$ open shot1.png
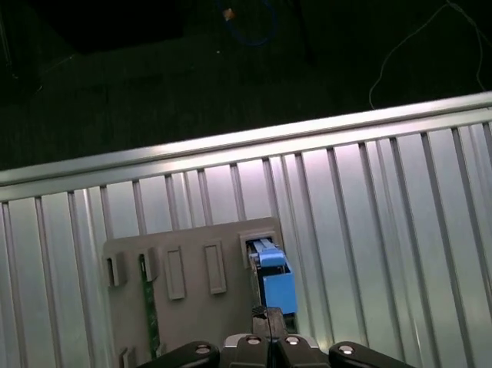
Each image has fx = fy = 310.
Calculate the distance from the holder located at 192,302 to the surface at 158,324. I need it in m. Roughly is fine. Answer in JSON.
{"answer_m": 0.05}

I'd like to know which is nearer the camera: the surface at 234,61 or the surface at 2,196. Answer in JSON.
{"answer": "surface at 2,196"}

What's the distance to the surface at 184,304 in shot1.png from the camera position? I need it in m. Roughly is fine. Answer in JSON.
{"answer_m": 0.35}

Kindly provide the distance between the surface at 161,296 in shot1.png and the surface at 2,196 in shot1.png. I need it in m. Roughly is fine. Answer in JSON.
{"answer_m": 0.22}

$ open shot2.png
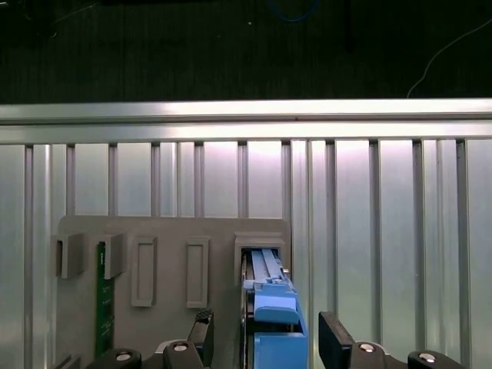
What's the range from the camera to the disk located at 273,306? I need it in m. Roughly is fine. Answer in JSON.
{"answer_m": 0.12}

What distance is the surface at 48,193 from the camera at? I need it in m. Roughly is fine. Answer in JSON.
{"answer_m": 0.28}

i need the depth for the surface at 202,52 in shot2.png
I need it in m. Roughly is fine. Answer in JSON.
{"answer_m": 1.10}

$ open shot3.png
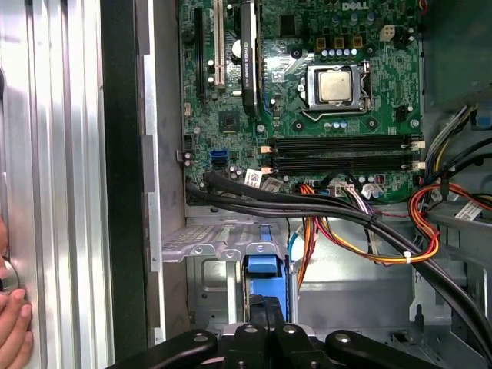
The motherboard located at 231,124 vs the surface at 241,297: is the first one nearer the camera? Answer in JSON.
{"answer": false}

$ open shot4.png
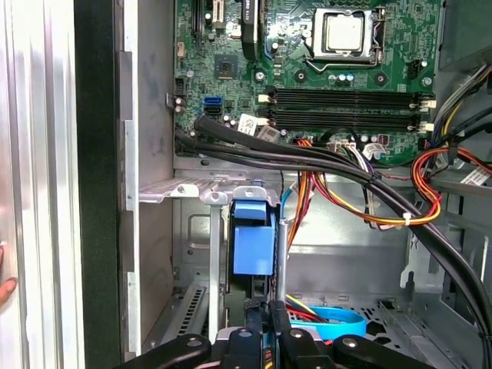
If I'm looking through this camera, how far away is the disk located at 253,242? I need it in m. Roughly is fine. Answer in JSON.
{"answer_m": 0.16}

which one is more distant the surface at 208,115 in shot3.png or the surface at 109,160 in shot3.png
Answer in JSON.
{"answer": "surface at 208,115 in shot3.png"}

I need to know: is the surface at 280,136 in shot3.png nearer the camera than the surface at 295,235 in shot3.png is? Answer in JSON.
{"answer": false}

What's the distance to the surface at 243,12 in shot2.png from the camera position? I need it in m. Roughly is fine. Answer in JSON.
{"answer_m": 1.10}

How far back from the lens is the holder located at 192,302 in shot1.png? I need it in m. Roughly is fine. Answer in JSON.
{"answer_m": 0.35}

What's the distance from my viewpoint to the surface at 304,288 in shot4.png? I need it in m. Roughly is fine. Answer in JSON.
{"answer_m": 0.33}

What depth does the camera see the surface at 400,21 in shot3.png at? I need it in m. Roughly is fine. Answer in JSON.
{"answer_m": 0.31}

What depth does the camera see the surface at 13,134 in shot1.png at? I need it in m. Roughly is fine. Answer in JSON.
{"answer_m": 1.16}

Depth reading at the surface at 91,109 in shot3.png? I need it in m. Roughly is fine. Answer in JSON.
{"answer_m": 0.34}

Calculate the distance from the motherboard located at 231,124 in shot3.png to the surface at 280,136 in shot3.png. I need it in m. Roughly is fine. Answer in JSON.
{"answer_m": 0.05}

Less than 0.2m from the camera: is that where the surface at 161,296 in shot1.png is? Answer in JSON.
{"answer": false}

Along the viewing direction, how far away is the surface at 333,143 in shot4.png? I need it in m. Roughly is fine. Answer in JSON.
{"answer_m": 0.28}

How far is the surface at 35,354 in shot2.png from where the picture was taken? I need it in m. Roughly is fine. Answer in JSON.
{"answer_m": 0.28}

